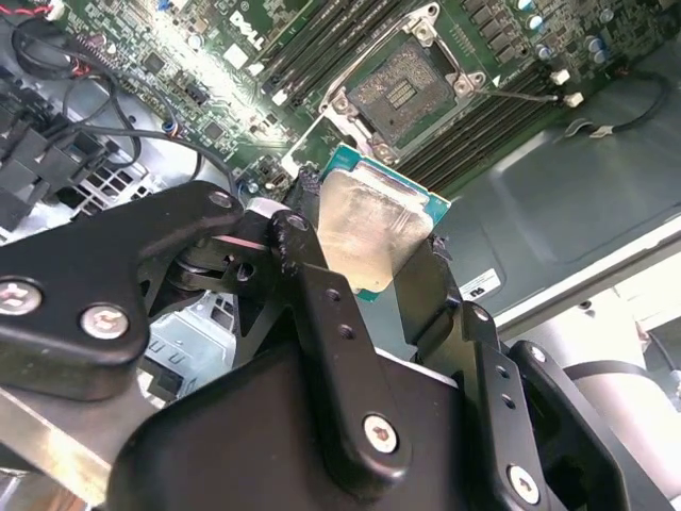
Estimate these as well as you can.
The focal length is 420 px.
lens-to-cpu at (372,226) distance ... 0.146 m
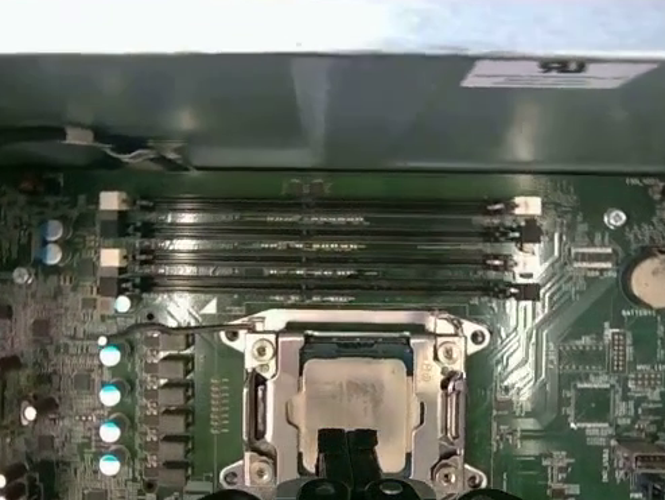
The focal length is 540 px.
lens-to-surface at (172,440) distance ... 0.200 m
